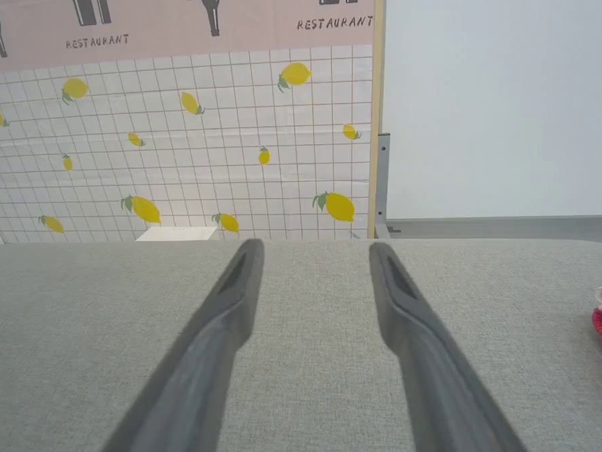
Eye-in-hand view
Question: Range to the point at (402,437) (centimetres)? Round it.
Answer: Roughly 20 cm

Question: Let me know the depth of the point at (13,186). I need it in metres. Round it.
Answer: Roughly 1.05 m

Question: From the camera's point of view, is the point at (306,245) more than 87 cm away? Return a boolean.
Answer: False

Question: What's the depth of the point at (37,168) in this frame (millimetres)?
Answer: Roughly 1012 mm

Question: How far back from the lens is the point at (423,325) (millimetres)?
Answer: Roughly 78 mm

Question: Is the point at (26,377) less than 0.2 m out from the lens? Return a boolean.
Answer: False

